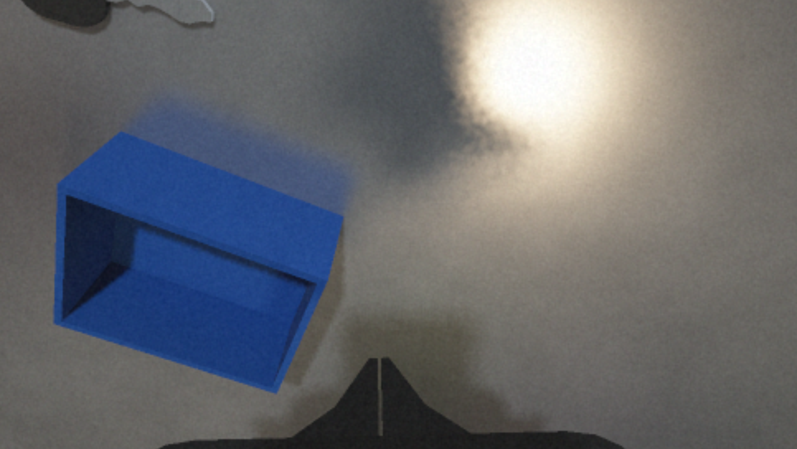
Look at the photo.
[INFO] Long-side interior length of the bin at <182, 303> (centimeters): 8 centimeters
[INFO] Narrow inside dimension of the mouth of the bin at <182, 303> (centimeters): 6 centimeters
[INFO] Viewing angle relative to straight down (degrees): 33 degrees
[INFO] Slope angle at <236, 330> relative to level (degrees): 90 degrees
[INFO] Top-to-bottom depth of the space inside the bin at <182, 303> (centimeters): 4 centimeters
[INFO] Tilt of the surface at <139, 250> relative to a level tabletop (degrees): 0 degrees
